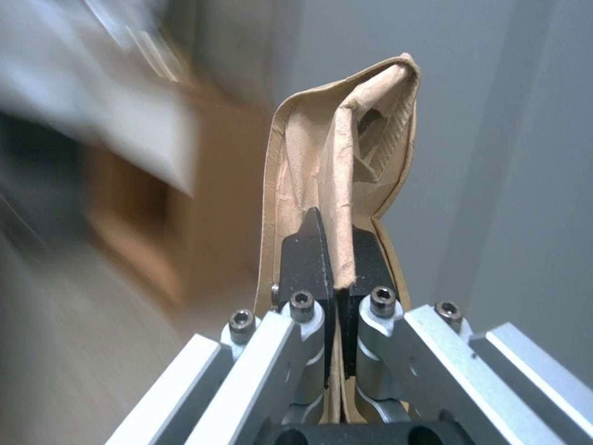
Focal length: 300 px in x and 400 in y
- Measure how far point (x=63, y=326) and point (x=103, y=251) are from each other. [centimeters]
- 25.0 centimeters
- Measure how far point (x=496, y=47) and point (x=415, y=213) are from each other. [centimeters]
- 27.3 centimeters
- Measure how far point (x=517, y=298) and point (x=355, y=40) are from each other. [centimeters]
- 52.0 centimeters
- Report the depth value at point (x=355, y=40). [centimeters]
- 66.8 centimeters
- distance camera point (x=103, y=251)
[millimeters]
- 830 millimeters
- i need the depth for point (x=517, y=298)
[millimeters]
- 576 millimeters
